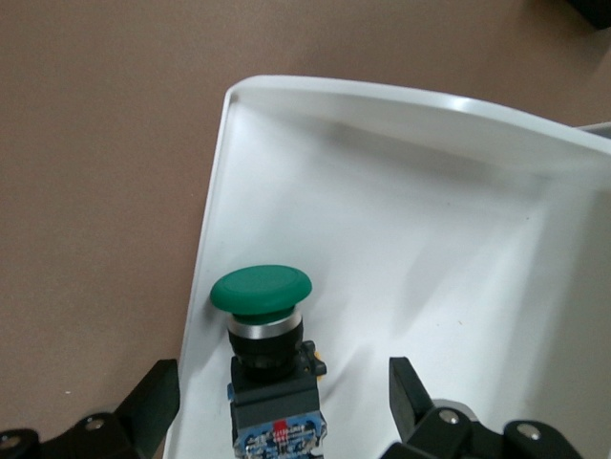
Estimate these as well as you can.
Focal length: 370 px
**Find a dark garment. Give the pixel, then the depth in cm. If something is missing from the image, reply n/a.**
n/a

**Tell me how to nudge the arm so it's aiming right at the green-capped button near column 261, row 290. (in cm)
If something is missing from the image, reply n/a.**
left by 0.8, then up by 3.9

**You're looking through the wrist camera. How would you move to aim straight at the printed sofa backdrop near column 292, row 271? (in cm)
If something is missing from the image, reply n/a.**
n/a

